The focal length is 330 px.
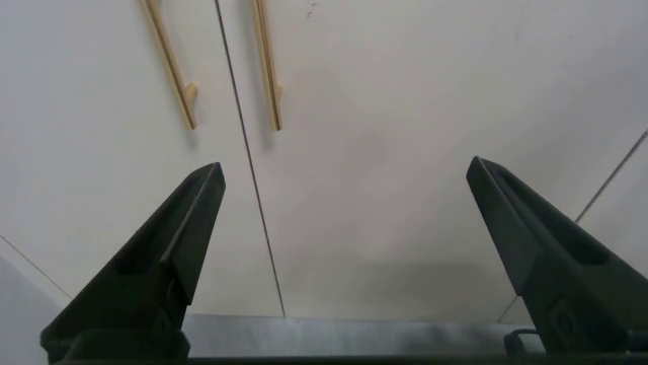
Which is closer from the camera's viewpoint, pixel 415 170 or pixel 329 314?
pixel 415 170

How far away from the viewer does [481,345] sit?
0.73 m

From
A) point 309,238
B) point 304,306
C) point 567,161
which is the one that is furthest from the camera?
point 304,306

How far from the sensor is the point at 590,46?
268mm

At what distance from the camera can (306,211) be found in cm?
42.5

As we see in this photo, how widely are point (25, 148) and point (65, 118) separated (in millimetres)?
77

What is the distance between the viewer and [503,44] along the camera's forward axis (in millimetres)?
269

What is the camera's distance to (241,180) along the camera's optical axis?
39.1cm

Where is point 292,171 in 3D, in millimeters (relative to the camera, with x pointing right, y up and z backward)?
(-36, 18, -379)

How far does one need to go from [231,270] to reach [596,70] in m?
0.51

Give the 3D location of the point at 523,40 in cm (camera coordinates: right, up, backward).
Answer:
(16.3, 12.0, -26.6)

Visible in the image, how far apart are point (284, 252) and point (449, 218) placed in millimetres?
238

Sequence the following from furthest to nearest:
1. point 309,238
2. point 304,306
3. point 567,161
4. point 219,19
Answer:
point 304,306 > point 309,238 > point 567,161 > point 219,19

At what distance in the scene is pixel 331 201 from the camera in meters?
0.41

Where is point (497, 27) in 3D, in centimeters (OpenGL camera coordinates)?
(13.8, 12.7, -26.0)

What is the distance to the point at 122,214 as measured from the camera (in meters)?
0.44

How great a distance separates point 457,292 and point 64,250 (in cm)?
62.8

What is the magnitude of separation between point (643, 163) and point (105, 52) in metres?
0.54

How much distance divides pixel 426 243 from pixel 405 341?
39.0cm

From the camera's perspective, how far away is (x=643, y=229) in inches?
17.01

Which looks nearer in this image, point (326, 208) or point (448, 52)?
point (448, 52)

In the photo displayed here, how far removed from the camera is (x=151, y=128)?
0.34m

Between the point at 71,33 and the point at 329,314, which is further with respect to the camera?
the point at 329,314
